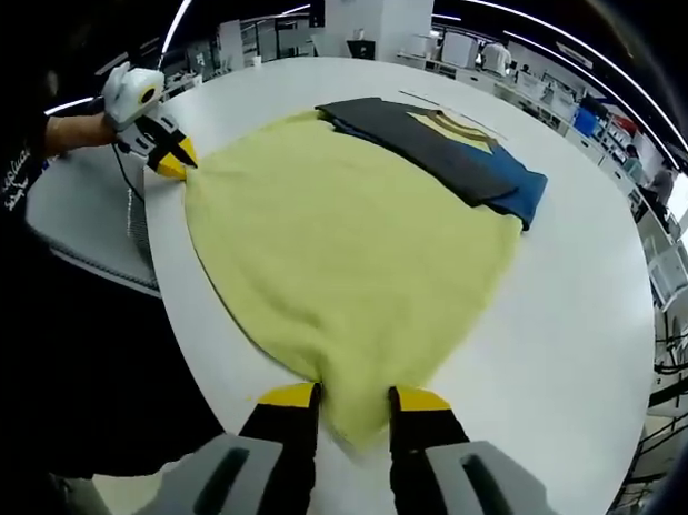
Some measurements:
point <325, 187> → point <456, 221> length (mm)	121
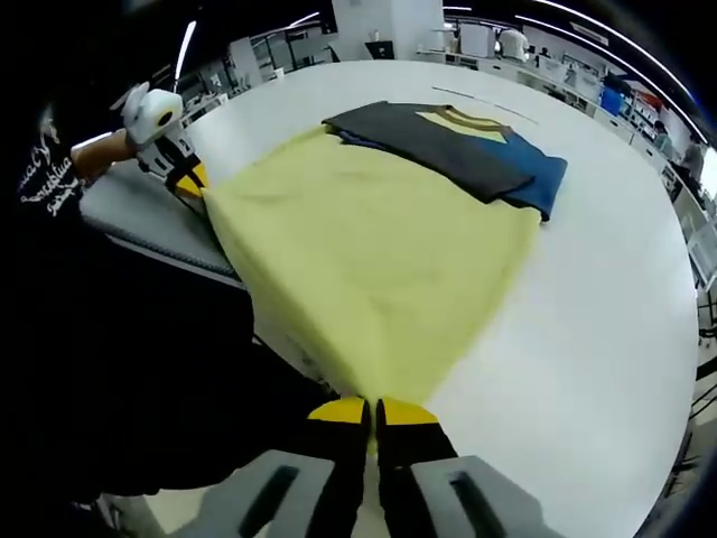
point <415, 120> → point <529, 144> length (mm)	173
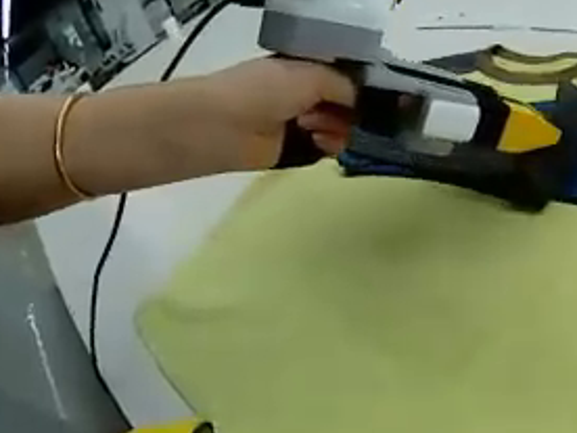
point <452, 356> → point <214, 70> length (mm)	809
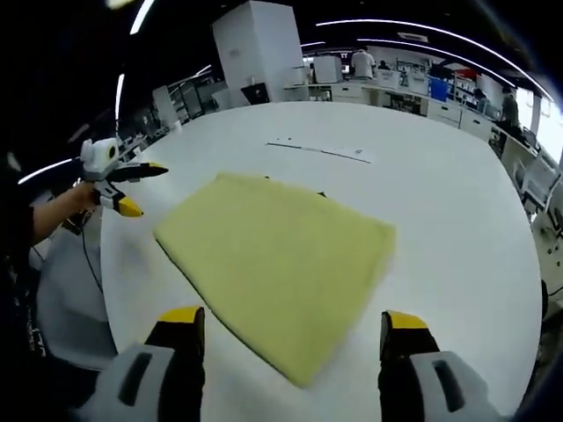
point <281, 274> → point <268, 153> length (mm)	335
